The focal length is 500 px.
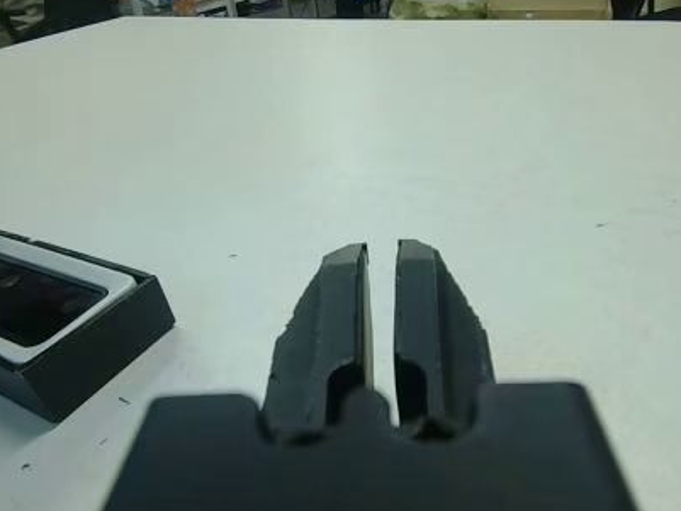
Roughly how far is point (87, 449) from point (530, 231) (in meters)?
0.18

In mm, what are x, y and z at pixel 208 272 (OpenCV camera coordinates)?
(-55, 7, 216)

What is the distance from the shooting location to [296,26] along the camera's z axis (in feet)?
2.22

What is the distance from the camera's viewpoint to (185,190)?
0.29m

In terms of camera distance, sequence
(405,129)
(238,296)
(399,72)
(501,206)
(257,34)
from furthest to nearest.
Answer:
(257,34) → (399,72) → (405,129) → (501,206) → (238,296)

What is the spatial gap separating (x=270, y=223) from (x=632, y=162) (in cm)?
18.5

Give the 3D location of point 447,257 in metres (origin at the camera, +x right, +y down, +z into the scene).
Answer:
(0.043, 0.001, 0.201)

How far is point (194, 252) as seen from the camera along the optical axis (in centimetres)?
23.1

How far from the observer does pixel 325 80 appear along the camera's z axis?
1.443 feet

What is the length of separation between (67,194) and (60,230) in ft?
0.15

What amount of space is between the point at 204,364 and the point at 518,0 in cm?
267.1

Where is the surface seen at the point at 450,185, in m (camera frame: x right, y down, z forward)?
(0.056, -0.035, 0.253)

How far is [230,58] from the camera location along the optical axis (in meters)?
0.55

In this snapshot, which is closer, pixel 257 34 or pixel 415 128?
pixel 415 128

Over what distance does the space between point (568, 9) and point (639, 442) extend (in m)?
2.61

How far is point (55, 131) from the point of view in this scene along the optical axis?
40.8 cm

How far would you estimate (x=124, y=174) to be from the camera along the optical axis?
1.051ft

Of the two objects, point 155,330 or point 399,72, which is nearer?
point 155,330

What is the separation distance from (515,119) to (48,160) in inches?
12.15

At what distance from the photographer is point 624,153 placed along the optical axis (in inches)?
10.10

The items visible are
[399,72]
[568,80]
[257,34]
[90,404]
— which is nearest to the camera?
[90,404]

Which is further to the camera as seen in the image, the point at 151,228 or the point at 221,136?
the point at 221,136

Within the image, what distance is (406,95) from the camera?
381 mm
